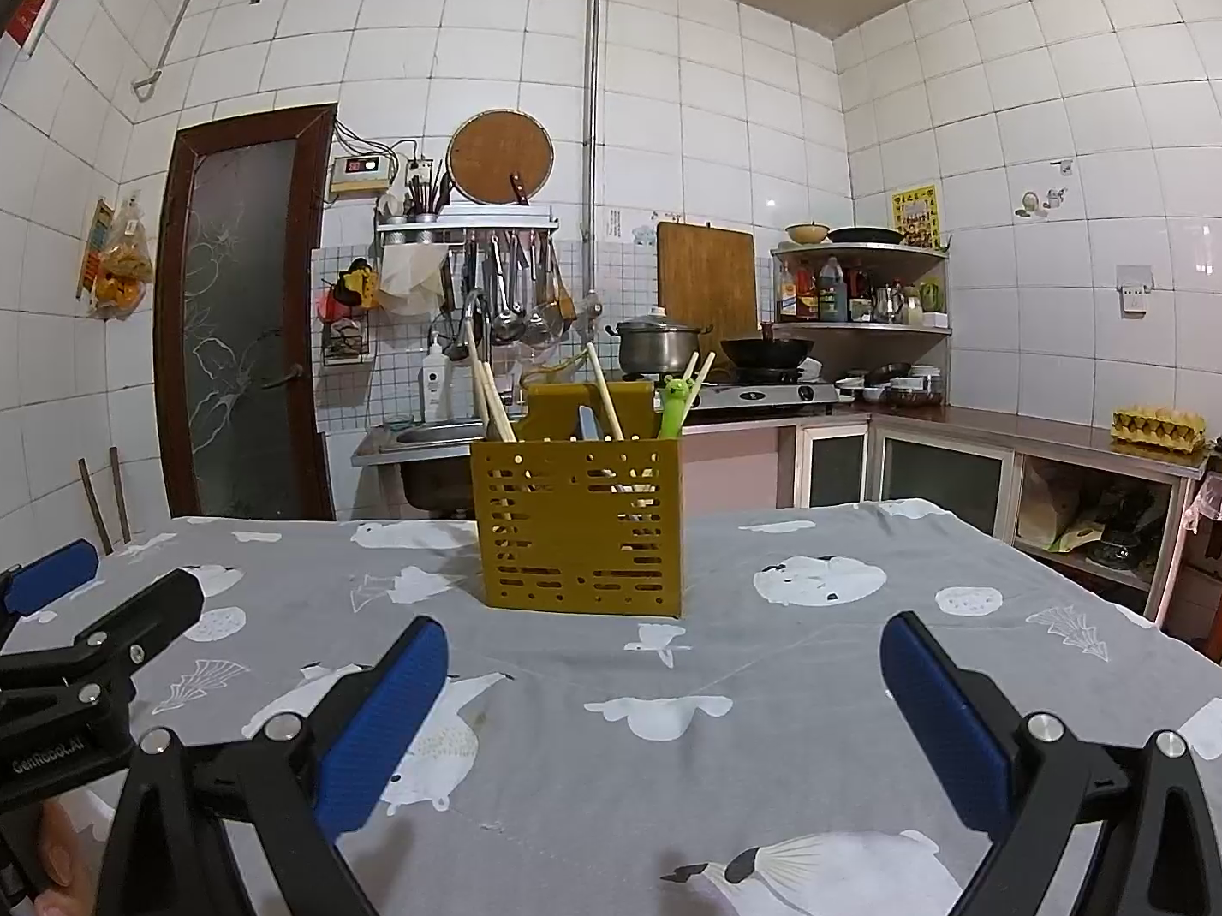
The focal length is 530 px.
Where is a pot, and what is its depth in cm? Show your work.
Position in the image: (657, 346)
Endpoints: (618, 359), (708, 326)
Apparent size = √((708 - 618)² + (359 - 326)²) = 96 px
Actual size ≈ 28.4 cm
Distance = focal length · actual size / apparent size = 530 · 28.4 / 96 = 156.8 cm
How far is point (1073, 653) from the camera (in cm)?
25.2
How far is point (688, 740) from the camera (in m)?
0.236
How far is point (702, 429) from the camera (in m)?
1.351
